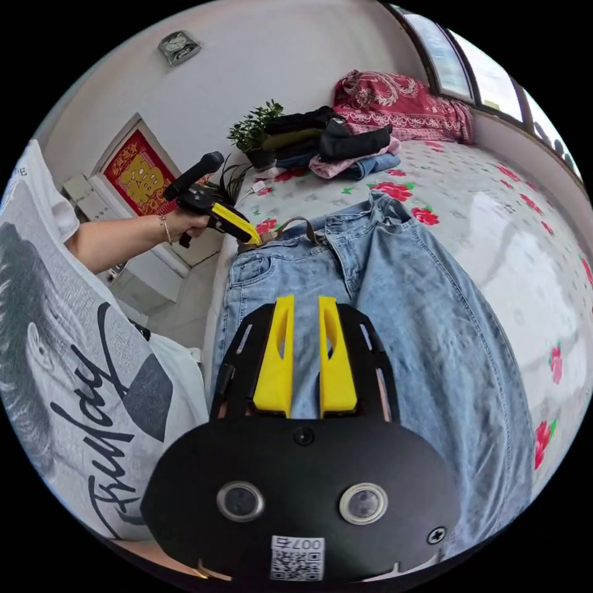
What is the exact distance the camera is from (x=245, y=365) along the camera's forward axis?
0.238 feet

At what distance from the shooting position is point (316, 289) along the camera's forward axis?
0.273m

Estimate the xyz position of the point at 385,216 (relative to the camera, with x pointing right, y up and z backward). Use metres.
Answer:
(0.171, 0.170, -0.291)

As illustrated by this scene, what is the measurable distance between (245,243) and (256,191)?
0.453 meters

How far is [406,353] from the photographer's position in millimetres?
176

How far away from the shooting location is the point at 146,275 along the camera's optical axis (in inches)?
56.24

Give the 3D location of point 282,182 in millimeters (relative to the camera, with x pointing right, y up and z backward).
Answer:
(-64, 502, -619)

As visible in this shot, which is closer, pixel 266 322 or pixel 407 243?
pixel 266 322

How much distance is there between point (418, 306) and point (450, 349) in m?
0.071

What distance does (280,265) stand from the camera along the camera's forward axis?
313mm

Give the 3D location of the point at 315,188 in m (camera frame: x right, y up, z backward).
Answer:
(0.060, 0.382, -0.501)

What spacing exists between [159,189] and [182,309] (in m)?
1.289

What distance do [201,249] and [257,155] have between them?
57.24 inches

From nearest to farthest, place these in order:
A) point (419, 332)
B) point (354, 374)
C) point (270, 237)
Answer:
point (354, 374), point (419, 332), point (270, 237)

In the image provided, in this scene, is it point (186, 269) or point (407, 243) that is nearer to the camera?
point (407, 243)

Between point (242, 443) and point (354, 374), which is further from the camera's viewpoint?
point (354, 374)

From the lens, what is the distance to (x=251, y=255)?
332mm

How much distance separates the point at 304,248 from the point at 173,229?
0.830 feet

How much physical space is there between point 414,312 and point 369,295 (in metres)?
0.065

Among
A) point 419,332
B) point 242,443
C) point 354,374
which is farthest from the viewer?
point 419,332

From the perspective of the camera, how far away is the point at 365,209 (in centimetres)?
31.6

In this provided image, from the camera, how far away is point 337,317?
96mm

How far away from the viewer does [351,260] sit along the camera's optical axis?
10.49 inches
